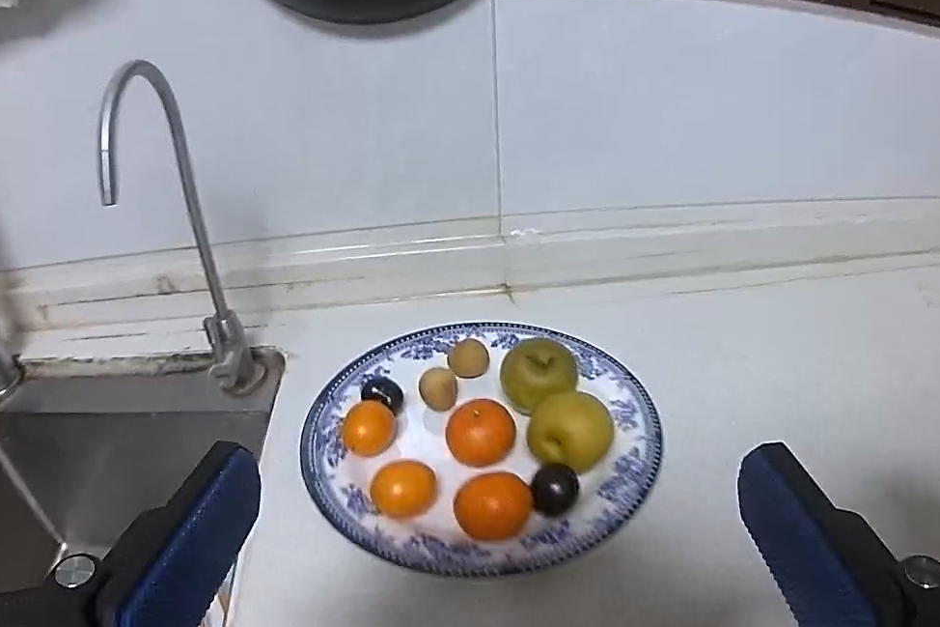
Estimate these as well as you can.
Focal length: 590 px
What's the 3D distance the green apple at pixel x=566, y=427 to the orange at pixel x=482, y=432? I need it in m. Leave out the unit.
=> 0.050
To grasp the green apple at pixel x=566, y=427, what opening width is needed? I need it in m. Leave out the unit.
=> 0.047
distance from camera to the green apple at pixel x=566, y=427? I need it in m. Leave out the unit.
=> 0.316
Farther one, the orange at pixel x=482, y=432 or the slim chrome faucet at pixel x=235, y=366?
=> slim chrome faucet
